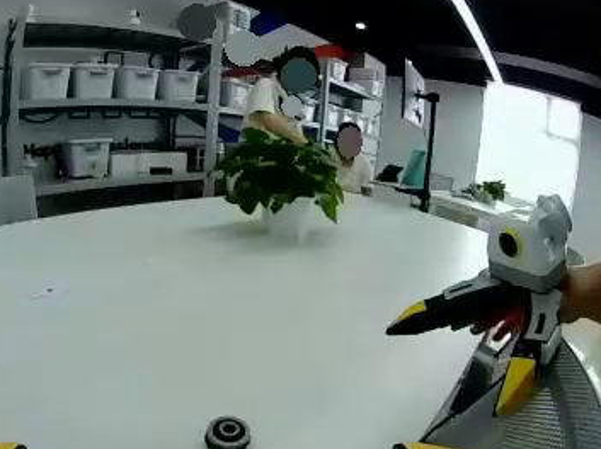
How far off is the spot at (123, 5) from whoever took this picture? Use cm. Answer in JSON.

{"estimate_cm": 191.3}

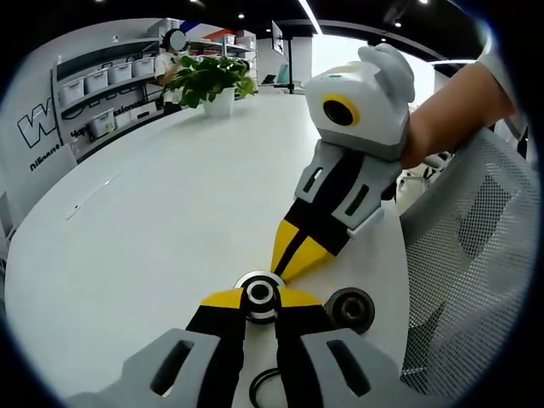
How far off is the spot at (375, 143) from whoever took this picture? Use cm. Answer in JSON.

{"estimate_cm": 10.3}

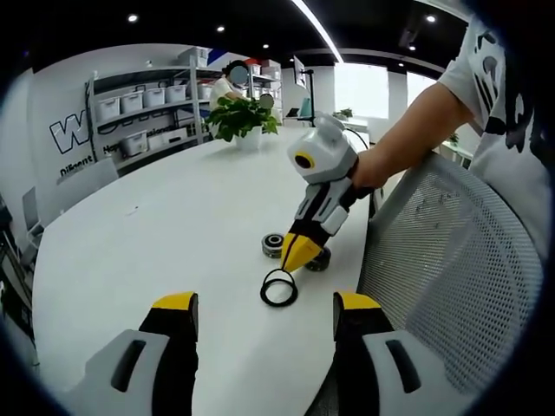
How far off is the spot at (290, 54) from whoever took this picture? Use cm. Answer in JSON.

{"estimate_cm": 375.7}

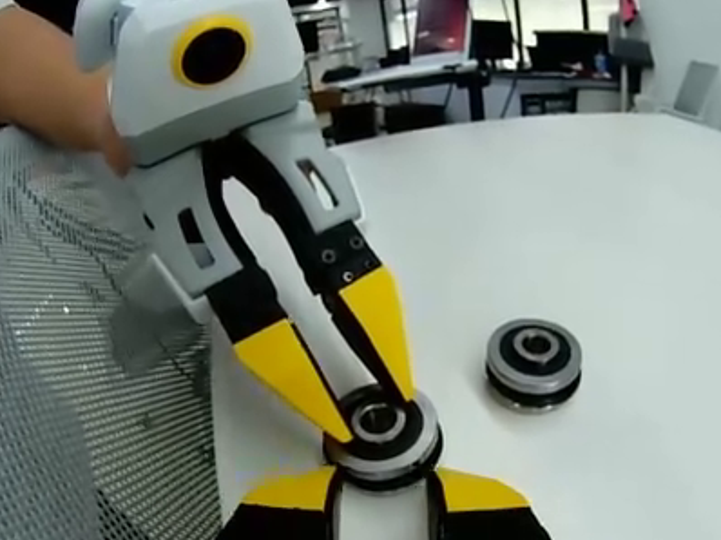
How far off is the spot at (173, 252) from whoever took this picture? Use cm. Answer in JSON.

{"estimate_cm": 12.2}

